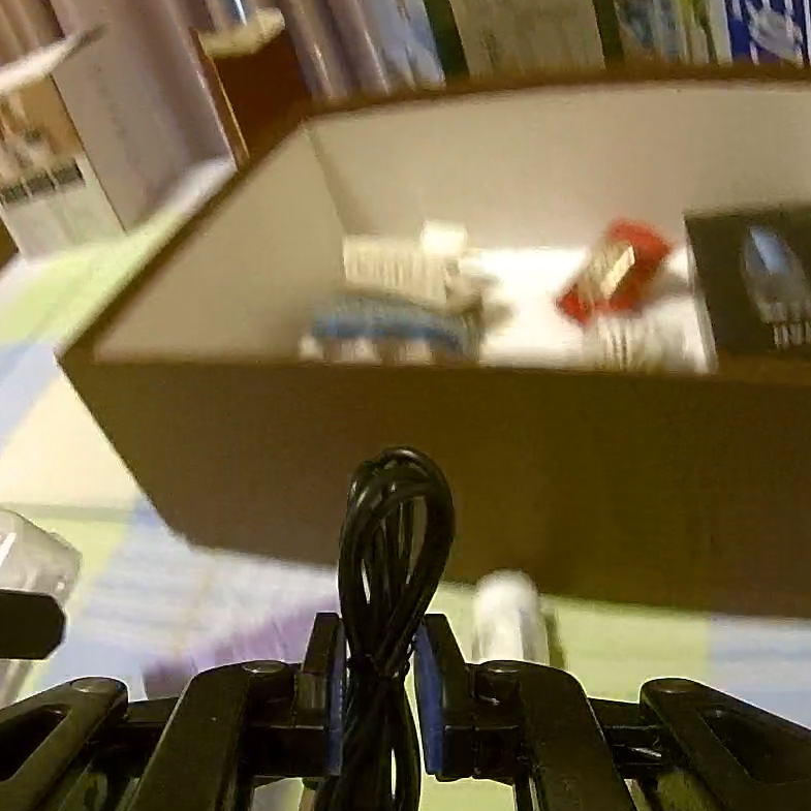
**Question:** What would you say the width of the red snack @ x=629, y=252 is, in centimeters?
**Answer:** 3.5 cm, roughly.

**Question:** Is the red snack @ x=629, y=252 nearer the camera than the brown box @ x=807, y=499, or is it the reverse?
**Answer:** It looks like the brown box is nearer.

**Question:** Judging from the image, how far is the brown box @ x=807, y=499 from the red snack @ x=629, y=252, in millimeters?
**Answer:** 211 mm or so.

